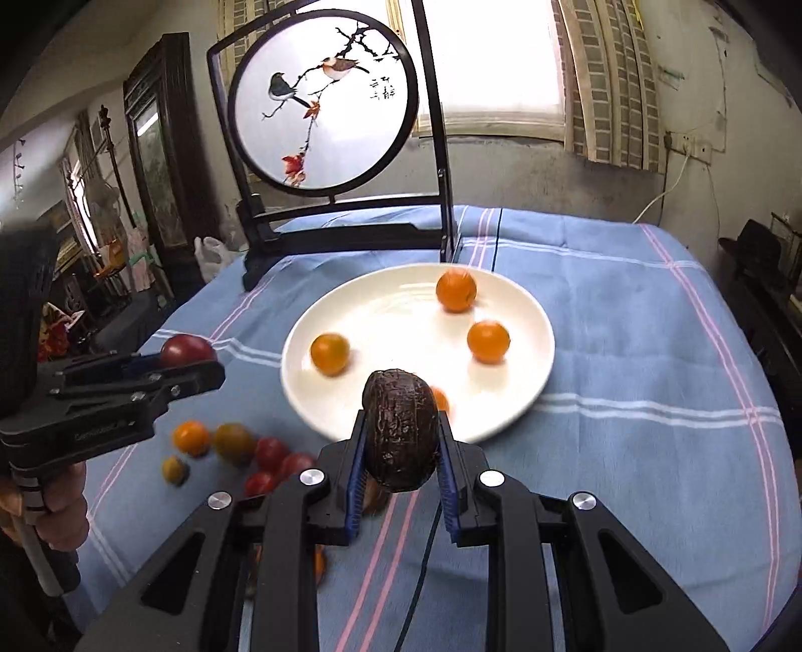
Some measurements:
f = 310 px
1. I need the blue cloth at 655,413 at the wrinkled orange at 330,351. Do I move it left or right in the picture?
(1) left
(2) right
1
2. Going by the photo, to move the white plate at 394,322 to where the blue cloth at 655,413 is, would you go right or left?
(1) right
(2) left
1
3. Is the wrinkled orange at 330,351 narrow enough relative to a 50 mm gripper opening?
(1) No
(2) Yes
2
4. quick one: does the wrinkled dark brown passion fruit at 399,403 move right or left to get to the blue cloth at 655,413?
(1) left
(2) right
2
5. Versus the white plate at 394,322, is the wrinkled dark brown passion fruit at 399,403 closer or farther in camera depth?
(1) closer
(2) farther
1
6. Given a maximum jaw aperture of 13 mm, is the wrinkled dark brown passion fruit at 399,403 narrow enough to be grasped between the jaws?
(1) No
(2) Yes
1
